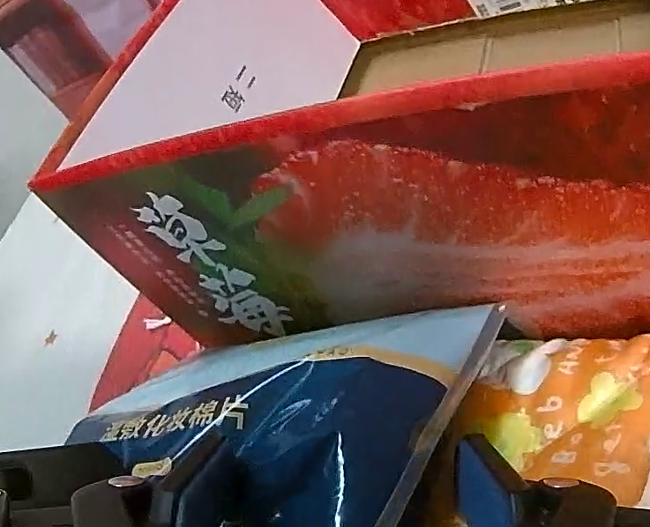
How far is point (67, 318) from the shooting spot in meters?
0.419

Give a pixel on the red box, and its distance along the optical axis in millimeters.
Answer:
(550, 213), 166 millimeters

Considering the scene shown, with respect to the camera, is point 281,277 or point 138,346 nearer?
point 281,277

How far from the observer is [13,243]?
545 mm

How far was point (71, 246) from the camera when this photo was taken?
0.481 m

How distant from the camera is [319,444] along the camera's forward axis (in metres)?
0.133

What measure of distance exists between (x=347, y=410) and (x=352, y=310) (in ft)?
0.345

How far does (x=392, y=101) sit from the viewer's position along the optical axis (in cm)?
15.3

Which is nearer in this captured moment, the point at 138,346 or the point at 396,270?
the point at 396,270

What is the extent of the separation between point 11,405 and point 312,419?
1.093ft

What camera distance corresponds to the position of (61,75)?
36.92 inches

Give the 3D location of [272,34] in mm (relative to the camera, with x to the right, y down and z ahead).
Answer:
(-30, -129, 356)

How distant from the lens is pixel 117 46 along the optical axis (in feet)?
2.793

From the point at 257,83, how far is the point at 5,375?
0.266m

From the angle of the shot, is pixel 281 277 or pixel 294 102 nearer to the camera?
pixel 281 277

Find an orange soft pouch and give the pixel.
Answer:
(586, 416)

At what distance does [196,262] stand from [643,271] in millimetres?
157

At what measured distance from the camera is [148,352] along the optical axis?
0.354 m

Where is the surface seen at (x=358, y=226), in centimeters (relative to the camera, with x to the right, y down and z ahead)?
(1.0, -1.1, 19.7)
